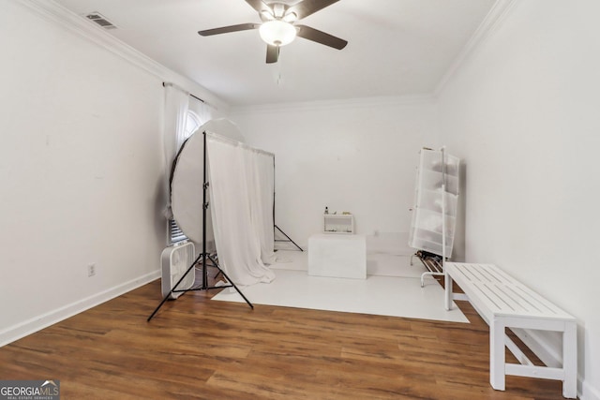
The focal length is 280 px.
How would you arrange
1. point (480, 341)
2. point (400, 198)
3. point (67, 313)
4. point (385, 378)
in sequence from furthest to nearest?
point (400, 198)
point (67, 313)
point (480, 341)
point (385, 378)

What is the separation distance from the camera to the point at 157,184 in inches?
141

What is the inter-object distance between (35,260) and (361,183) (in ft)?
14.3

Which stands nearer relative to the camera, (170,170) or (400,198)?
(170,170)

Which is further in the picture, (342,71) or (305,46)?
(342,71)

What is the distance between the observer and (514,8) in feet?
7.34

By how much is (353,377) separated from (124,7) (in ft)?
11.1

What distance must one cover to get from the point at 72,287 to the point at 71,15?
7.97 ft

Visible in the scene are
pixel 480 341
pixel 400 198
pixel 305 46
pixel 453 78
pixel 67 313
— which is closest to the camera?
pixel 480 341

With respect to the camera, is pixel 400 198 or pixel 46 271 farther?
pixel 400 198

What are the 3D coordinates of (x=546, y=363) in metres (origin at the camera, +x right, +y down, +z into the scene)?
(1.56, 1.04, 1.78)

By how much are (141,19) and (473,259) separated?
415 cm

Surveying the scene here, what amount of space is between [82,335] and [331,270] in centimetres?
258

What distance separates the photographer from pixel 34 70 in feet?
7.39

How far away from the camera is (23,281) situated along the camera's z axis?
2188 mm

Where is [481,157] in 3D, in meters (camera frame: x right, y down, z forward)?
(1.85, -0.43, 2.87)

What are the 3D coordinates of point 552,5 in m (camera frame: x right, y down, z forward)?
(1.59, -1.22, 1.76)

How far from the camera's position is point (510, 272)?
226 centimetres

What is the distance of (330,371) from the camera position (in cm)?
174

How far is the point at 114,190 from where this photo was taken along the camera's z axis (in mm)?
3000

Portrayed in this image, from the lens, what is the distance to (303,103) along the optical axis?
520cm

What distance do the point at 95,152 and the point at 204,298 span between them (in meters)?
1.83

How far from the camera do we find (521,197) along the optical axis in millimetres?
2080
